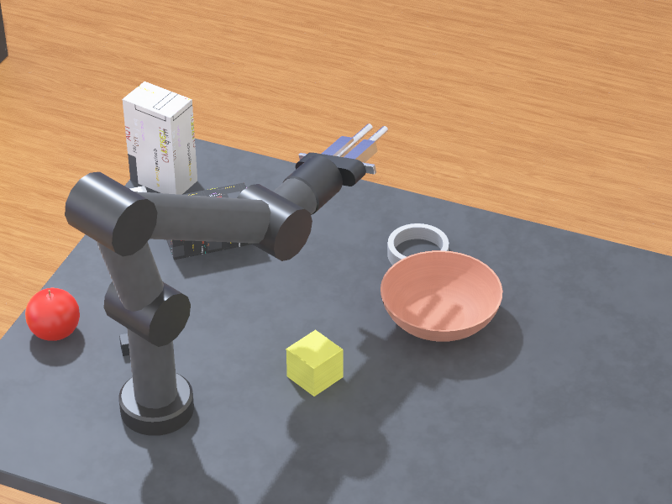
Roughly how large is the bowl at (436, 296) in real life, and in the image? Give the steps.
Physical size ~ 17.6 cm
Opposite edges: (381, 296), (501, 296)
Apparent size = 501 - 381 = 120 px
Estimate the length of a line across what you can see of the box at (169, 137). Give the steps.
Physical size ~ 10.8 cm
Opposite edges: (127, 140), (194, 136)
Apparent size = sqrt((194 - 127)**2 + (140 - 136)**2) = 67 px
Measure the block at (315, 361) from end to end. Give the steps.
Physical size ~ 8.6 cm
Opposite edges: (291, 378), (339, 346)
Apparent size = sqrt((339 - 291)**2 + (378 - 346)**2) = 58 px
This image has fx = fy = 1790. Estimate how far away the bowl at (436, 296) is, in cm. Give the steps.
Distance = focal length * physical size / apparent size = 1790 * 17.6 / 120 = 262.5 cm
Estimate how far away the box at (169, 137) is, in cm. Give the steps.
Distance = focal length * physical size / apparent size = 1790 * 10.8 / 67 = 288.5 cm
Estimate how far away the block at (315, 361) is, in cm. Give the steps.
Distance = focal length * physical size / apparent size = 1790 * 8.6 / 58 = 265.4 cm
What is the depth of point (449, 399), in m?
2.519
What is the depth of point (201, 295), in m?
2.690
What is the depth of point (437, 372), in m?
2.561
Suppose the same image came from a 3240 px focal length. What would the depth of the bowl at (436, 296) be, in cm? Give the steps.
Distance = focal length * physical size / apparent size = 3240 * 17.6 / 120 = 475.2 cm
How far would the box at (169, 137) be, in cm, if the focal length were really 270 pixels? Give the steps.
Distance = focal length * physical size / apparent size = 270 * 10.8 / 67 = 43.5 cm
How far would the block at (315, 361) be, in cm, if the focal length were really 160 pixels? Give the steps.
Distance = focal length * physical size / apparent size = 160 * 8.6 / 58 = 23.7 cm
